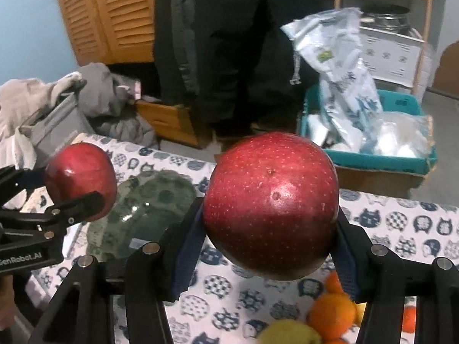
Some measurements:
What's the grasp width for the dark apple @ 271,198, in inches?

2.2

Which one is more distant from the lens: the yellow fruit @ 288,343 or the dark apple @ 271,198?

yellow fruit

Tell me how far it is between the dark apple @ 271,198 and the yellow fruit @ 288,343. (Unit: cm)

23.5

